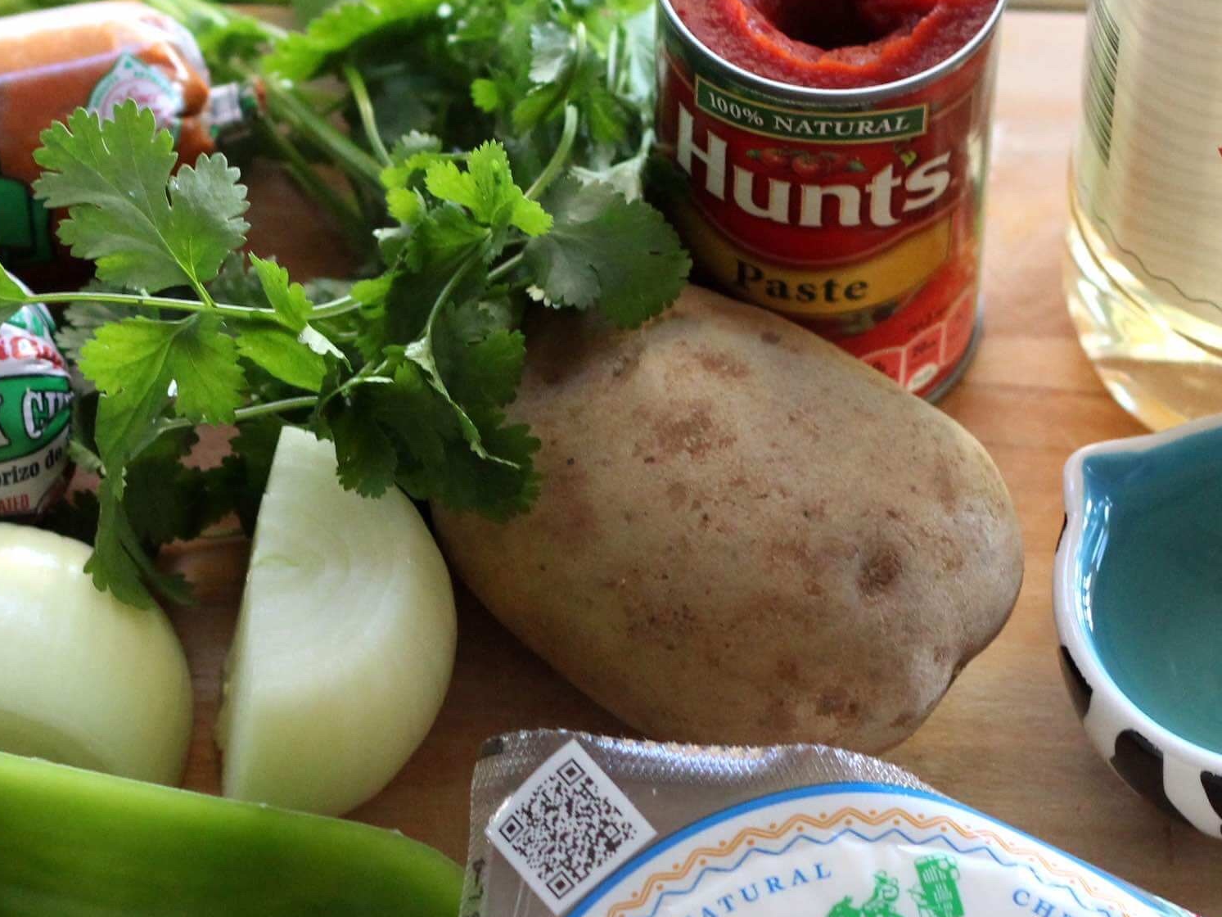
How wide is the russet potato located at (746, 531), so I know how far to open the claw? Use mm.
62 mm.

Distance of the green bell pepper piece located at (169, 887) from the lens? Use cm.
58.7 cm.

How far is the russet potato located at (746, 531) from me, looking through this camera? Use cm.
59.4 cm.

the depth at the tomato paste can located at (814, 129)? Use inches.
23.0 in.

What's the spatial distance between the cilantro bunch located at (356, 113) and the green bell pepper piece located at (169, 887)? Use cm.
14.2 cm.

